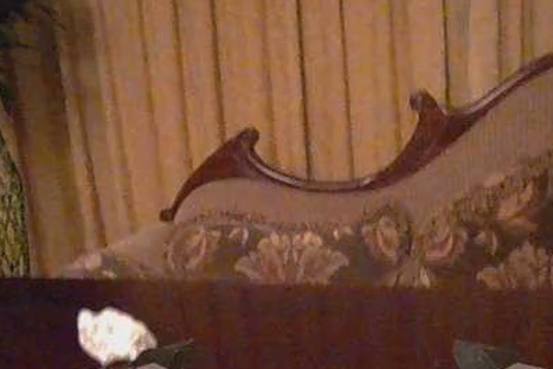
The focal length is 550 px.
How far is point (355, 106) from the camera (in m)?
2.158
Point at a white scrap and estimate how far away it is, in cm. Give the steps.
Position in the image: (113, 336)
Opposite edges: (80, 338), (153, 334)
Size in pixels = sqrt((153 - 80)^2 + (338 - 334)^2) = 73 px
Physical size ≈ 5.5 cm
Depth = focal length * physical size / size in pixels = 550 * 5.5 / 73 = 41.4 cm
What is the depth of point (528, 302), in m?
0.459
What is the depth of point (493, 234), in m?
1.335
